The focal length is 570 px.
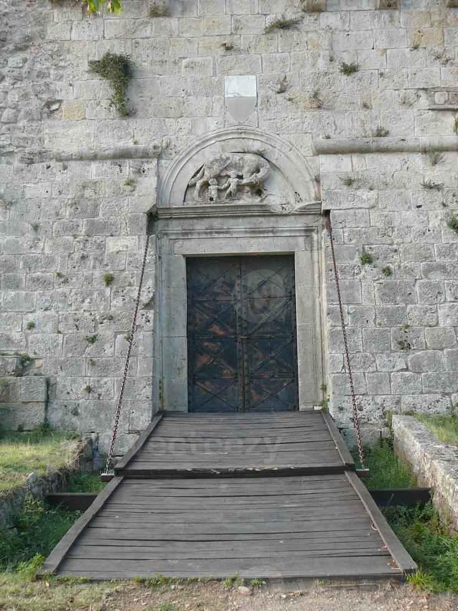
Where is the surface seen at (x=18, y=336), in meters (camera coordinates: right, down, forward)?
(-2.45, 0.37, 6.62)

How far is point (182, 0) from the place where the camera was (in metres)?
7.29

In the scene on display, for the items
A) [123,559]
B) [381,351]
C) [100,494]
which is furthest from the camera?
[381,351]

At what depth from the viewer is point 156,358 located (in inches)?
259

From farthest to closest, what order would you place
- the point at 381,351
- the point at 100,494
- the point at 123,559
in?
the point at 381,351 → the point at 100,494 → the point at 123,559

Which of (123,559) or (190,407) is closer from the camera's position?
(123,559)

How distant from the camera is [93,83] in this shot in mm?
7172

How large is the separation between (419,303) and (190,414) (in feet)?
9.47

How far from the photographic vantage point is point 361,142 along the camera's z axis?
6824 millimetres

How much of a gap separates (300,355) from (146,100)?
3.68m

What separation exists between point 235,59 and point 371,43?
1703 mm

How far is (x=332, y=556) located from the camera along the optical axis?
11.3 ft

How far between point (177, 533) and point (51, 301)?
146 inches

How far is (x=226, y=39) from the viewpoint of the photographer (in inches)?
283

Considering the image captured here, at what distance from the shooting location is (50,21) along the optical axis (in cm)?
732

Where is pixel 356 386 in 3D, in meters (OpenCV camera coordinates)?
(1.42, 0.90, 6.34)

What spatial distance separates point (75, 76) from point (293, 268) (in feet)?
12.0

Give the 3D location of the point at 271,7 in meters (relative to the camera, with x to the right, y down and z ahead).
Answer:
(0.55, -3.80, 7.26)

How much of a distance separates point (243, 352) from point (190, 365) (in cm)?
66

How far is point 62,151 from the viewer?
7.00 m

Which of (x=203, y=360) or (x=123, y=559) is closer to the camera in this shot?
(x=123, y=559)

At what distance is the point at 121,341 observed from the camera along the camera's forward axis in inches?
257
